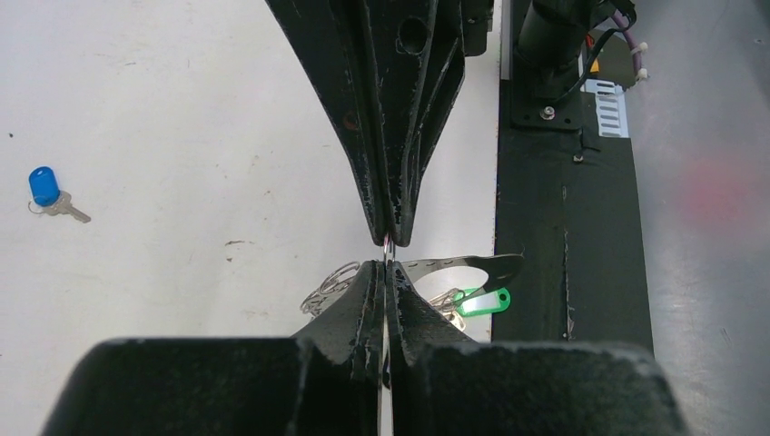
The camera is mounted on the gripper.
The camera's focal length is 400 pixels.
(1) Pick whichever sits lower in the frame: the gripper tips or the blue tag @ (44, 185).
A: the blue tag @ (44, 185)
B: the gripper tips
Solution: B
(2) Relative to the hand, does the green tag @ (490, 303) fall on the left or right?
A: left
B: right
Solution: B
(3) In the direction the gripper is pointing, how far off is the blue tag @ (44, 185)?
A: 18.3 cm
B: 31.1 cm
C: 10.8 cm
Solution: A
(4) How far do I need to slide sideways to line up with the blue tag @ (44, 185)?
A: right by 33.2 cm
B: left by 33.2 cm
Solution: B
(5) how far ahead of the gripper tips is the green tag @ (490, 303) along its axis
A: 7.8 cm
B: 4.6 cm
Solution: A
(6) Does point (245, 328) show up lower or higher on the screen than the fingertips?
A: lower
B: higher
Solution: A
